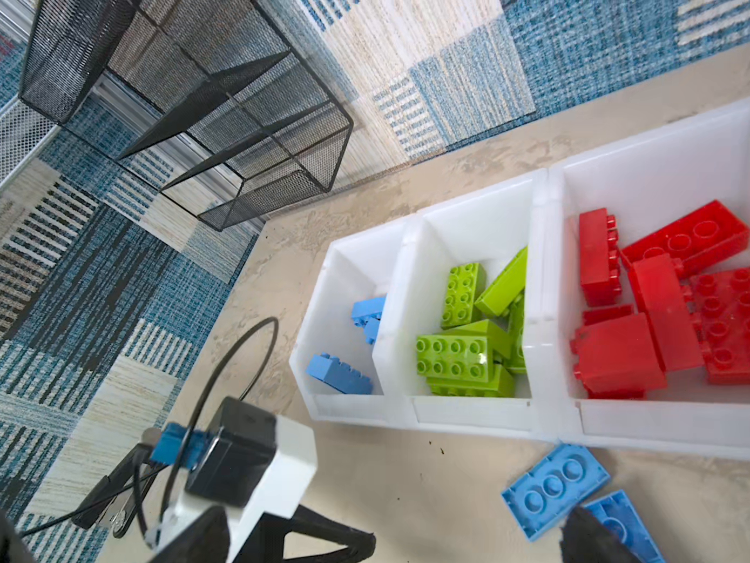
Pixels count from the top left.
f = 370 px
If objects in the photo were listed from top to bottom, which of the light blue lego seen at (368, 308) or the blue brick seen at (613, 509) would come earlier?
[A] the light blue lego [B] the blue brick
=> A
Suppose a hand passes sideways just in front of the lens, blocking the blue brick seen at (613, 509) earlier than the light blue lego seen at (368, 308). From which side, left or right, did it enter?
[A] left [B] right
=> B
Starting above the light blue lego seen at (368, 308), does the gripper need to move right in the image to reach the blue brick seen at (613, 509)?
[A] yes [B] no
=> A
